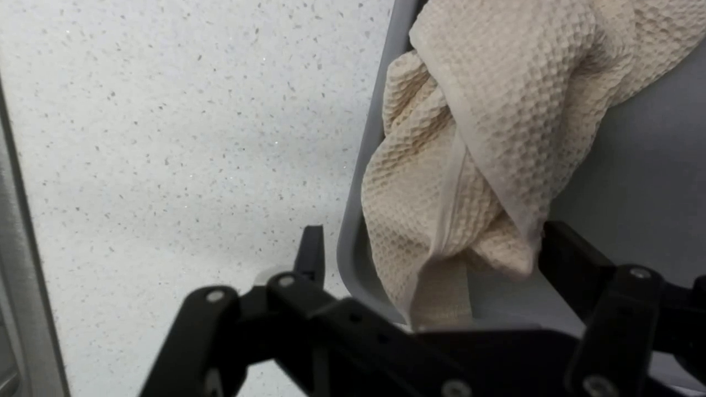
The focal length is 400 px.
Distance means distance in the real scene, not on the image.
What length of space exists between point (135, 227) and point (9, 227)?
0.10 meters

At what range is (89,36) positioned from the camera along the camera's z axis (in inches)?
9.64

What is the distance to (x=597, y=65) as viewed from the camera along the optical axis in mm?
188

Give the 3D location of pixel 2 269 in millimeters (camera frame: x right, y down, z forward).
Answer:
(-283, 60, 321)

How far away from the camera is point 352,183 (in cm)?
25.8

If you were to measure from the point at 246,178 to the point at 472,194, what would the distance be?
0.539 ft

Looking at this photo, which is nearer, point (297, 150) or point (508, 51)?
point (508, 51)

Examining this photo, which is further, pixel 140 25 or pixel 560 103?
pixel 140 25

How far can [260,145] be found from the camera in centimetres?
26.4

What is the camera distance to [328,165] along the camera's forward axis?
267 millimetres

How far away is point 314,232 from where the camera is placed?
0.495ft

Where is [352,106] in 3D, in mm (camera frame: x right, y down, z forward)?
(-3, -54, 250)

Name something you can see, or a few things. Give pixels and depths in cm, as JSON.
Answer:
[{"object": "beige cloth", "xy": [508, 100], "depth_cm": 16.5}]

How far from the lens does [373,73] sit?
241 millimetres

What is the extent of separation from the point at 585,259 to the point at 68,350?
16.15 inches

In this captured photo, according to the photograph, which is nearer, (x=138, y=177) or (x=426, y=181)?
(x=426, y=181)

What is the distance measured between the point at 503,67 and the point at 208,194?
0.21m

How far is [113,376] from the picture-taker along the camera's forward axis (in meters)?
0.36
